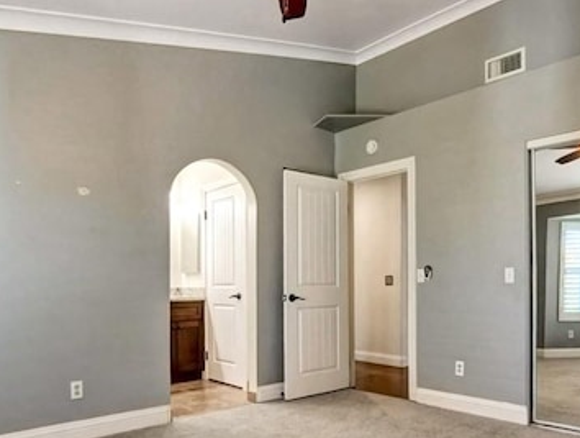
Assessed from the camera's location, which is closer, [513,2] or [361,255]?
[513,2]

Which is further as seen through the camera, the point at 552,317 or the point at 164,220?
the point at 164,220

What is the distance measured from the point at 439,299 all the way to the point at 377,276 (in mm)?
2483

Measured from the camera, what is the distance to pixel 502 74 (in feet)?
13.7

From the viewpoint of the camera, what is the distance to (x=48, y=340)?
3697mm

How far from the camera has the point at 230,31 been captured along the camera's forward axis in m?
4.66

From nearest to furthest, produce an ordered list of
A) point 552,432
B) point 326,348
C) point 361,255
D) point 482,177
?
point 552,432, point 482,177, point 326,348, point 361,255

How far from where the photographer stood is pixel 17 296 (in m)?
3.65

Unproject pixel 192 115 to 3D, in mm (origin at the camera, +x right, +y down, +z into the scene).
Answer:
(-801, -840, 4542)

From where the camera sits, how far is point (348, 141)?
207 inches

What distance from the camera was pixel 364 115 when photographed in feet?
16.5

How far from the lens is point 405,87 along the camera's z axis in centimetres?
501

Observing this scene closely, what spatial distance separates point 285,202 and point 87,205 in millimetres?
1695

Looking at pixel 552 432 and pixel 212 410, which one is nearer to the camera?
pixel 552 432

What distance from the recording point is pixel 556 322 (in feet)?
11.7

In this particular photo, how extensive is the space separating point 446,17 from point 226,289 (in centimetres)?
339

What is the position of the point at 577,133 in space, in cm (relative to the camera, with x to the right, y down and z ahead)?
(205, -60, 353)

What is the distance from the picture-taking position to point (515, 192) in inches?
151

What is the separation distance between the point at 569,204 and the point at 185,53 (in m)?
3.32

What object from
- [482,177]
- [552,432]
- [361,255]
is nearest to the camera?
[552,432]

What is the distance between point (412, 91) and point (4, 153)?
343 cm

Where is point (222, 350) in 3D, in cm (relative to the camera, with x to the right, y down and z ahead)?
(-74, 148, 557)

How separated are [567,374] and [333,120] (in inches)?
123
